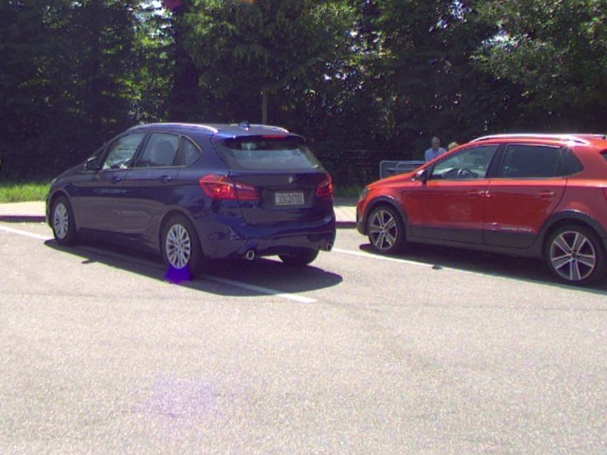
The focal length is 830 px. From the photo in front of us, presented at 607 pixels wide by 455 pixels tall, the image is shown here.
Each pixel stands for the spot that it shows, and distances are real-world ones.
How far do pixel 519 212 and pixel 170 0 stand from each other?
61.4ft

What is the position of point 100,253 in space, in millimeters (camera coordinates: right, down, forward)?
(-2415, 315, 9724)

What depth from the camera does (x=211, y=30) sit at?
17.7m

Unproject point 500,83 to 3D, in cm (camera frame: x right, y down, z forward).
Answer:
(565, -407, 2510)

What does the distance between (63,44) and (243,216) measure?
69.0 feet

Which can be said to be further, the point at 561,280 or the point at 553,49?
the point at 553,49

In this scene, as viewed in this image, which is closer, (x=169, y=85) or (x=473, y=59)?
(x=473, y=59)

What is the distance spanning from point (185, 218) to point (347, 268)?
75.8 inches

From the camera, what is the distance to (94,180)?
9.77 m

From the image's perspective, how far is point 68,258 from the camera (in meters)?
9.31

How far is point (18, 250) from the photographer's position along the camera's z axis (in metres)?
9.68

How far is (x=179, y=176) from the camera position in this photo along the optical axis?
852cm

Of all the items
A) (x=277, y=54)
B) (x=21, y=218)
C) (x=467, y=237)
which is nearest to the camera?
(x=467, y=237)

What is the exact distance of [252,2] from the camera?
1774 cm

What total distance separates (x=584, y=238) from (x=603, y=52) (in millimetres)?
11639

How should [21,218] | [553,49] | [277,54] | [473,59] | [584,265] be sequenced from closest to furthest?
[584,265] < [21,218] < [277,54] < [553,49] < [473,59]

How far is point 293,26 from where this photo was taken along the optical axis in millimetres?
17475

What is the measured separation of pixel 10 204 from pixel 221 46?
6112 millimetres

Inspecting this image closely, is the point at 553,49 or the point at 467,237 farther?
the point at 553,49

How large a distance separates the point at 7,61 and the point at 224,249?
65.6 ft

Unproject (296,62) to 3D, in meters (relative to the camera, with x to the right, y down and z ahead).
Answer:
(-0.16, -3.45, 17.97)

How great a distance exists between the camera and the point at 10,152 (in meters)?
26.8

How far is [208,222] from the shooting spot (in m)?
8.19
